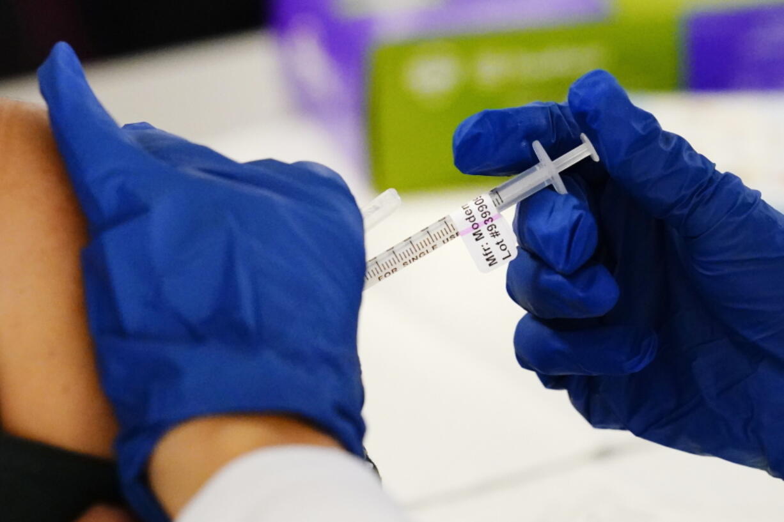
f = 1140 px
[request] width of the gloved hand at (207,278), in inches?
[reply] 3
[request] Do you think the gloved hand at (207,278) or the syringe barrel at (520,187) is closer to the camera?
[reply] gloved hand
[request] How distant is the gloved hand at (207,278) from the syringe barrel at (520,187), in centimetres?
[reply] 13
